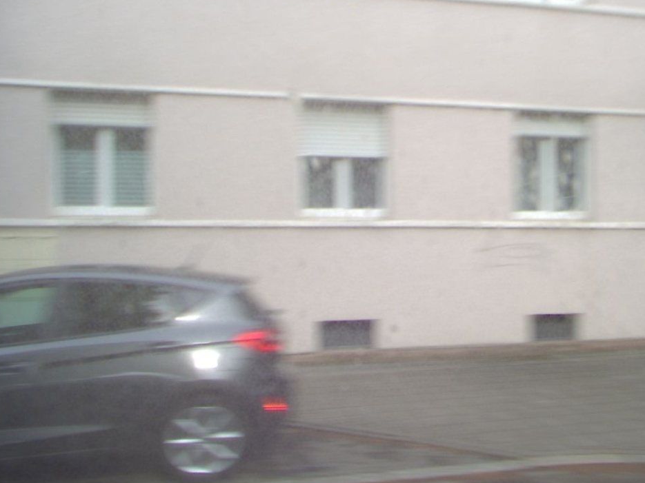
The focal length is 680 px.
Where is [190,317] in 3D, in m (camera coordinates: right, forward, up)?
(-0.90, 4.71, -0.50)

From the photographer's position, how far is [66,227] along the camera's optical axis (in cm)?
843

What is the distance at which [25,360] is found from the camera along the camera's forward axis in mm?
4475

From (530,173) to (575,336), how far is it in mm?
2451

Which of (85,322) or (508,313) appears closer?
(85,322)

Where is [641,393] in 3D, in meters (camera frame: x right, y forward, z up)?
(3.36, 6.85, -1.54)

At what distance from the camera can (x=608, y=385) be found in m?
7.29

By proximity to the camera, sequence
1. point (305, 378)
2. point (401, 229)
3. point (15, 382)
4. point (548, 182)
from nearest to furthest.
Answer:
point (15, 382) → point (305, 378) → point (401, 229) → point (548, 182)

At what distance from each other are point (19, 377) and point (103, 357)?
51 centimetres

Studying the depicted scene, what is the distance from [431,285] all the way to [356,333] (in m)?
1.19

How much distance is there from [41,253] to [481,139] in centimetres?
584

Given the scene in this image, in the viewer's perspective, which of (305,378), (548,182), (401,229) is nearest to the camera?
(305,378)

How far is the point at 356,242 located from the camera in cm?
899

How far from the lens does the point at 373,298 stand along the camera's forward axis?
29.6ft

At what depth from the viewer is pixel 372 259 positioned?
29.6ft

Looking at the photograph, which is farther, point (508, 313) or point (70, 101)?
point (508, 313)

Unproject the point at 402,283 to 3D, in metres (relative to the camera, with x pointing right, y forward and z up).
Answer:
(1.09, 9.08, -0.55)

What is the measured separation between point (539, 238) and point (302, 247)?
11.1ft

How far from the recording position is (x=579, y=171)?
32.9 ft

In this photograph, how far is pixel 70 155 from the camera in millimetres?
8735

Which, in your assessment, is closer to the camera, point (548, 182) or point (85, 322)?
point (85, 322)

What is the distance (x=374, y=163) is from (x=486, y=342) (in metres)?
2.89

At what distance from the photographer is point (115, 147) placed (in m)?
9.08
